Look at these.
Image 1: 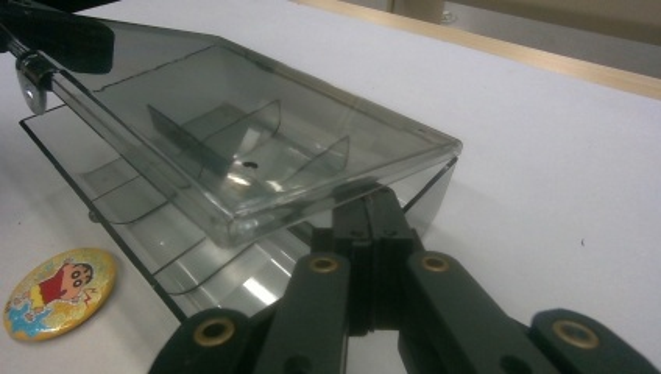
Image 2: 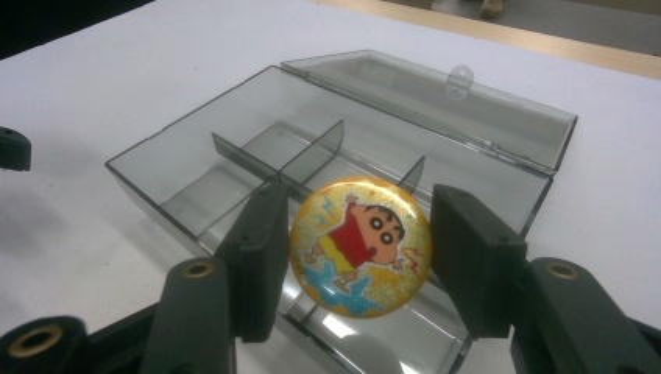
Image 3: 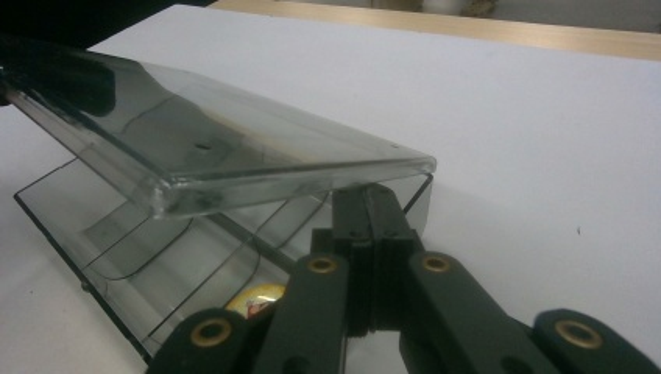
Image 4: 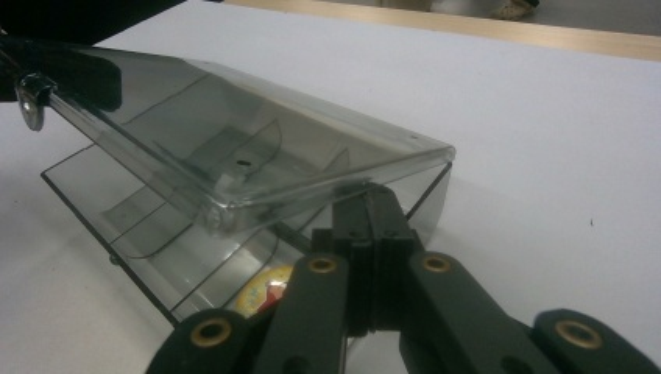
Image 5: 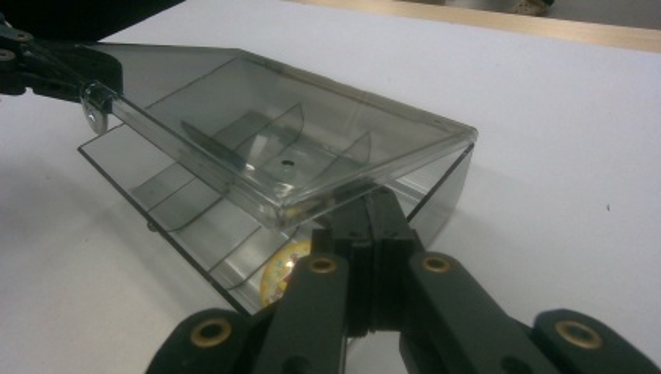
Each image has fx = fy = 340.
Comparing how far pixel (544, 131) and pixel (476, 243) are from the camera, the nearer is pixel (476, 243).
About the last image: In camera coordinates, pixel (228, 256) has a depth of 7.3 in.
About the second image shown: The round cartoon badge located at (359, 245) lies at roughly 3.3 in from the camera.
